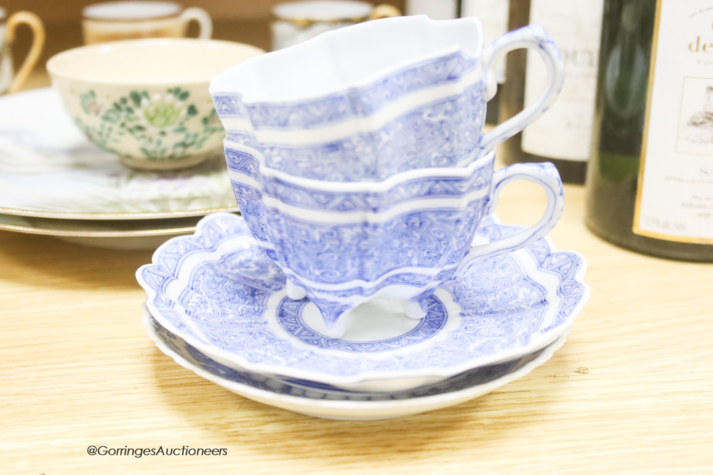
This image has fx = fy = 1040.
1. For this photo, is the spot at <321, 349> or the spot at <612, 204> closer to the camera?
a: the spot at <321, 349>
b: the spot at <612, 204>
a
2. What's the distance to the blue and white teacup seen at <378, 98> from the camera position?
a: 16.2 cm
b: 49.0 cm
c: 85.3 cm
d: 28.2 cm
d
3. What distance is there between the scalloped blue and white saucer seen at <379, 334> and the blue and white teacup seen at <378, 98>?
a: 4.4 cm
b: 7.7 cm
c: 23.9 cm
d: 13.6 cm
b
